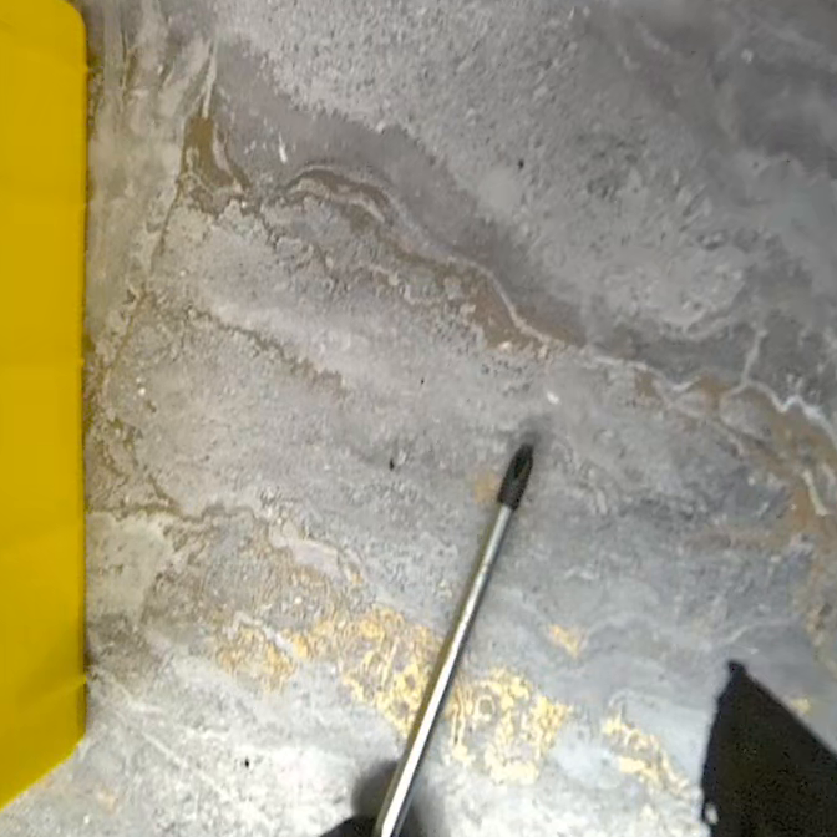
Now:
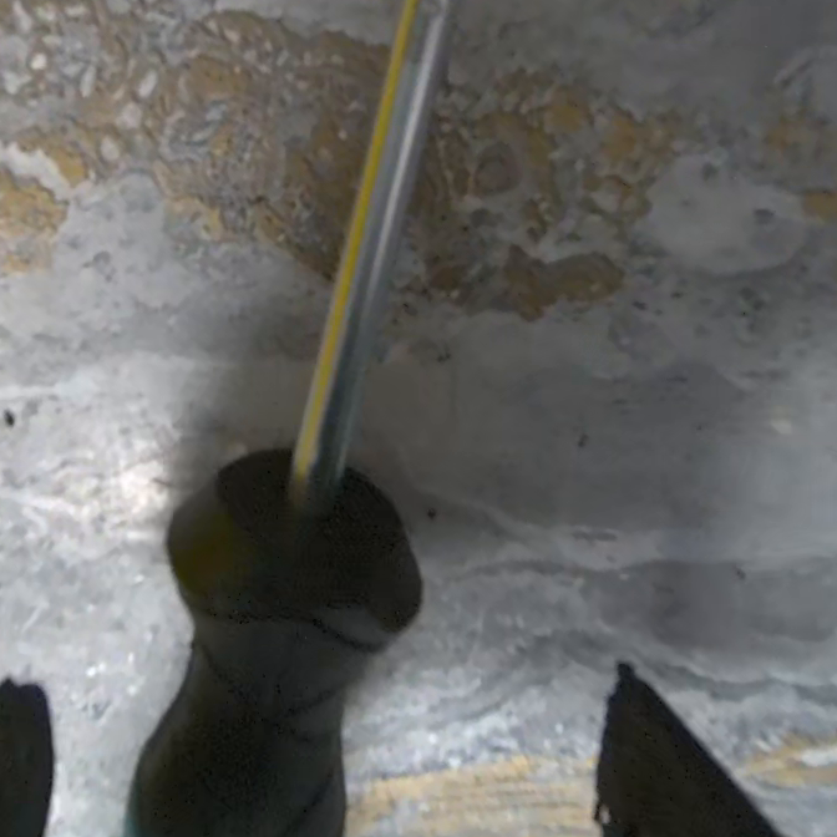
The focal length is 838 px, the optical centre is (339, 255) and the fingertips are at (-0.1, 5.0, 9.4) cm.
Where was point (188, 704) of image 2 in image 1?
out of view
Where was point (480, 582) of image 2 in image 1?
out of view
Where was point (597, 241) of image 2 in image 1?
[530, 753]
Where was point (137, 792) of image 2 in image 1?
out of view
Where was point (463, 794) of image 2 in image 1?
out of view
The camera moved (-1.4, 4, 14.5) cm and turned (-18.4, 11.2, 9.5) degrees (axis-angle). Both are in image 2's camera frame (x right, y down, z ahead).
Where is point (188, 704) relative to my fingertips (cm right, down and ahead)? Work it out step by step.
In image 1: out of view, so can't triangulate
Depth: about 9.8 cm
Right of the camera: about -1.8 cm
Down from the camera: about 4.9 cm
Offset = (right, down, depth) - fingertips = (-1.8, 4.9, 9.8) - (-0.1, 5.0, 9.4) = (-1.7, -0.1, 0.4) cm
Between the fingers? yes
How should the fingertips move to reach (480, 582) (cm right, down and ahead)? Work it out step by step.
In image 1: out of view, so can't triangulate
Depth: about 11.0 cm
Right of the camera: about 1.9 cm
Down from the camera: about 4.0 cm
Offset = (right, down, depth) - fingertips = (1.9, 4.0, 11.0) - (-0.1, 5.0, 9.4) = (2.0, -1.0, 1.6) cm
Between the fingers? no
